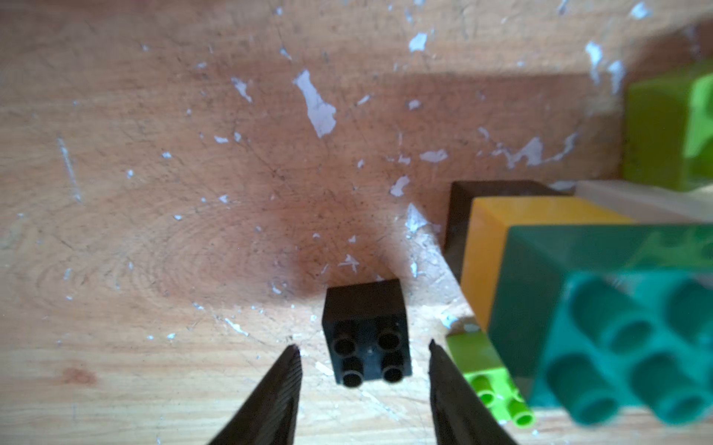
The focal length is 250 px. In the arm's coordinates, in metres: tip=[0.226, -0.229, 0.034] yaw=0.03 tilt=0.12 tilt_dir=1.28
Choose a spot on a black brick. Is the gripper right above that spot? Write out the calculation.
Black brick: at (367, 331)
Spot straight below the gripper: (361, 356)
Gap right in the picture ~ 0.002 m
Gap up in the picture ~ 0.011 m
Picture right, in the arm's axes = (cos(yaw), sin(yaw)) = (cos(0.03), sin(0.03)) = (1.000, 0.030)
Picture up, in the arm's axes = (-sin(yaw), cos(yaw)) = (-0.030, 1.000)
Move = gap right * picture right + gap up * picture up = 0.002 * (1.000, 0.030) + 0.011 * (-0.030, 1.000) = (0.002, 0.011) m
New position = tip + move = (0.226, -0.229) + (0.002, 0.011) = (0.228, -0.218) m
Length of the move = sqrt(0.002**2 + 0.011**2) = 0.011 m
Lined up (within 0.02 m)? 0.011 < 0.02, so yes
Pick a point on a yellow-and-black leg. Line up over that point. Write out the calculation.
Yellow-and-black leg: at (498, 238)
Spot straight below the gripper: (361, 356)
Gap right in the picture ~ 0.034 m
Gap up in the picture ~ 0.053 m
Picture right, in the arm's axes = (cos(yaw), sin(yaw)) = (cos(0.03), sin(0.03)) = (1.000, 0.030)
Picture up, in the arm's axes = (-sin(yaw), cos(yaw)) = (-0.030, 1.000)
Move = gap right * picture right + gap up * picture up = 0.034 * (1.000, 0.030) + 0.053 * (-0.030, 1.000) = (0.032, 0.054) m
New position = tip + move = (0.226, -0.229) + (0.032, 0.054) = (0.258, -0.175) m
Length of the move = sqrt(0.032**2 + 0.054**2) = 0.063 m
Already lined up (within 0.02 m)? 0.063 >= 0.02, so no
